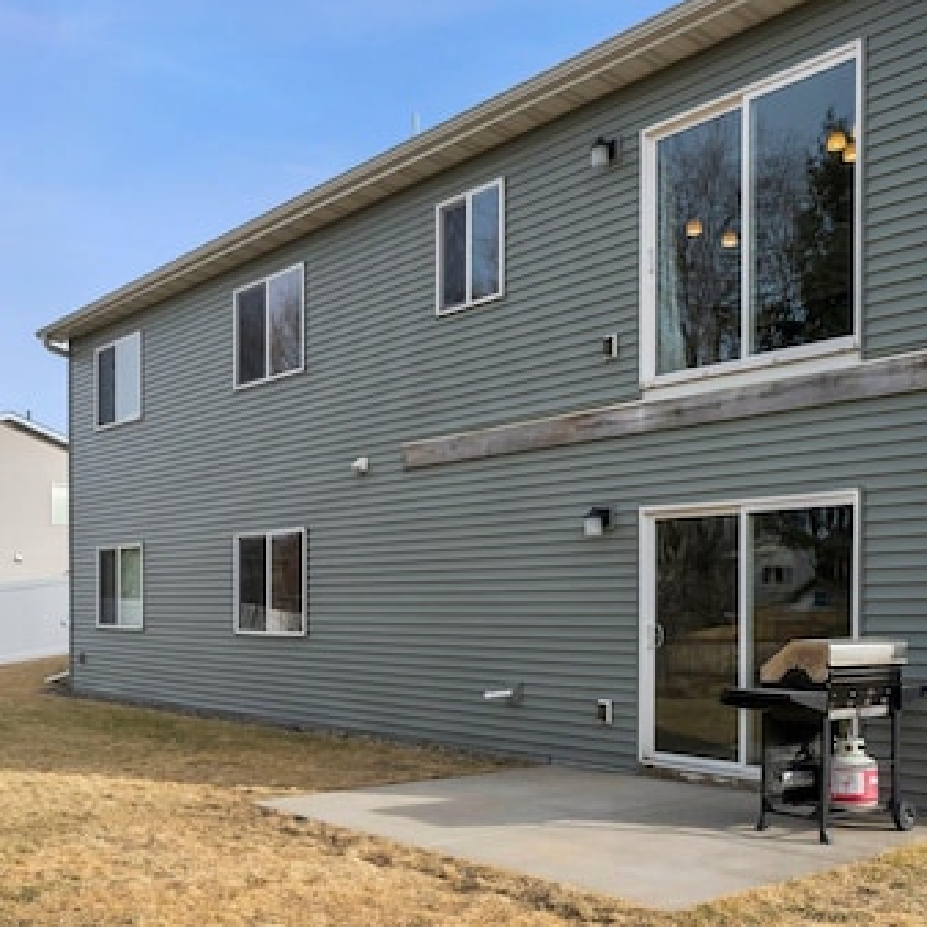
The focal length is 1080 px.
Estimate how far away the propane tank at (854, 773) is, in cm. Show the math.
Edges: (854, 736), (854, 810)
True size ≈ 40.4 cm
Size in pixels = 810 - 736 = 74 px
Depth = focal length · true size / size in pixels = 1080 · 40.4 / 74 = 589.6 cm
